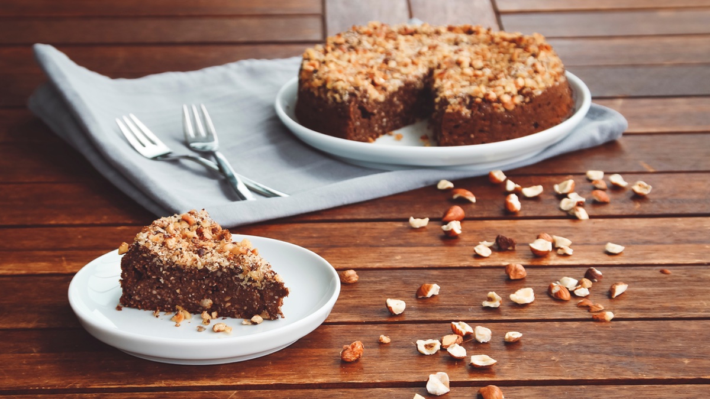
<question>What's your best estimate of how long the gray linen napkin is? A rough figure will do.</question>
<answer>The estimated length of the gray linen napkin is 479 millimetres.</answer>
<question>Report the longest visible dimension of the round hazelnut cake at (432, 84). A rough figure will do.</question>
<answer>The estimate for the length of the round hazelnut cake at (432, 84) is 218 millimetres.</answer>
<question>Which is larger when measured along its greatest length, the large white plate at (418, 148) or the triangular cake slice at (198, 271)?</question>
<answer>Comparing the large white plate at (418, 148) and the triangular cake slice at (198, 271), the one that measures more along its longest axis is the large white plate.</answer>
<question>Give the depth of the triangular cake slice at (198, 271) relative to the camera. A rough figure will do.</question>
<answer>In camera coordinates, the triangular cake slice at (198, 271) has a depth of 733 millimetres.</answer>
